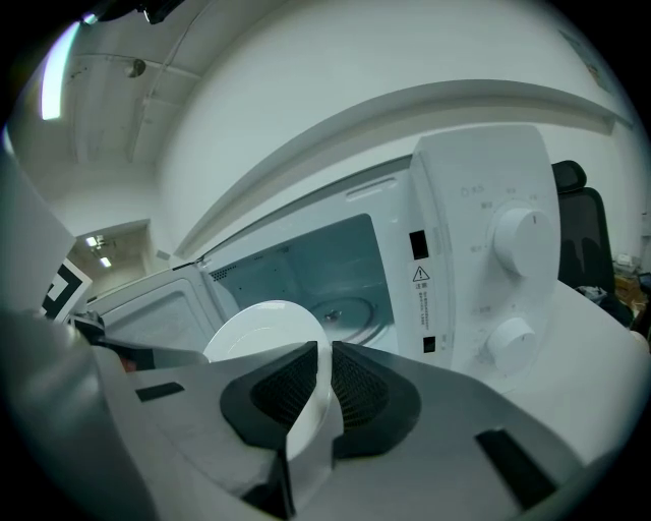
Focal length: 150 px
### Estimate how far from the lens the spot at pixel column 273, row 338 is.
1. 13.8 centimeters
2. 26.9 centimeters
1

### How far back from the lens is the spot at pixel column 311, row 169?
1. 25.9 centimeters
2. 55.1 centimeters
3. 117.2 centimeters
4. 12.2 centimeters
4

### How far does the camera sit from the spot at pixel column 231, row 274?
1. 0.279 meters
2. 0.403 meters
1

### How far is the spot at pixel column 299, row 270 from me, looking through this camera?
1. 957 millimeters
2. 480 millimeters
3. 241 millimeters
2

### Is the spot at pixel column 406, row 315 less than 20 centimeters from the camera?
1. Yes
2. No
1

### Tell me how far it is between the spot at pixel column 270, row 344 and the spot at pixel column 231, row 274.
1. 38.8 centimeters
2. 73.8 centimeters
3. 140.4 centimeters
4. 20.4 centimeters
4

